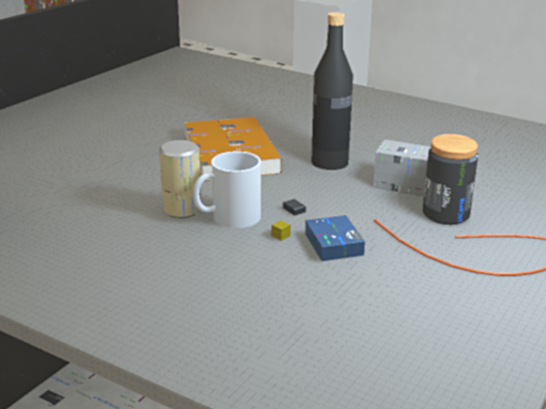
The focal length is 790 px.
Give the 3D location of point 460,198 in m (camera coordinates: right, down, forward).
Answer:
(0.320, -0.010, 1.332)

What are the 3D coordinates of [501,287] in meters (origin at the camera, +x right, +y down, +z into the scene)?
(0.348, 0.127, 1.187)

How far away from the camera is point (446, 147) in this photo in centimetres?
131.0

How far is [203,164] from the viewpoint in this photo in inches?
59.04

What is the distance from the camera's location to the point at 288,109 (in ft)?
6.089

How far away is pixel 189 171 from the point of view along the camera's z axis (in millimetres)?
1340

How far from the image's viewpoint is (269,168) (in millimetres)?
1535

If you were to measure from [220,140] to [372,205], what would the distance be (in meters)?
0.360

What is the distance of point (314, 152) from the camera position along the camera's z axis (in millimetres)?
1560

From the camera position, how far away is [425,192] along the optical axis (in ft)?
4.487

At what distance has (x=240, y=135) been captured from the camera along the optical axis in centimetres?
162.7

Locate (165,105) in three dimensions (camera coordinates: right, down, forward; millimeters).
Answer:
(-251, -233, 1872)

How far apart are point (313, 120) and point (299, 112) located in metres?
0.306

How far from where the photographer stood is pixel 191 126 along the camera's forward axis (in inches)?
65.60

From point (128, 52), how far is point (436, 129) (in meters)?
0.875
